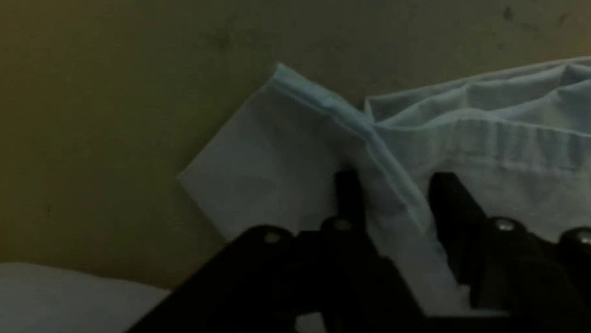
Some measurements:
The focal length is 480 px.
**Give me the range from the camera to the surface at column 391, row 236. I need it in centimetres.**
17.0 centimetres from the camera.

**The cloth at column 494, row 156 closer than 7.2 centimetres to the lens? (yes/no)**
No.

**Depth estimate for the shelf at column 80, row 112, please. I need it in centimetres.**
Estimated at 16.3 centimetres.

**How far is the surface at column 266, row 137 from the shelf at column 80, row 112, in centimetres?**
~6.3 centimetres

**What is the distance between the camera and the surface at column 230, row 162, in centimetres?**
Estimated at 17.3 centimetres.

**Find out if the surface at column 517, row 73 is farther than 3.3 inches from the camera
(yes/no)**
Yes.

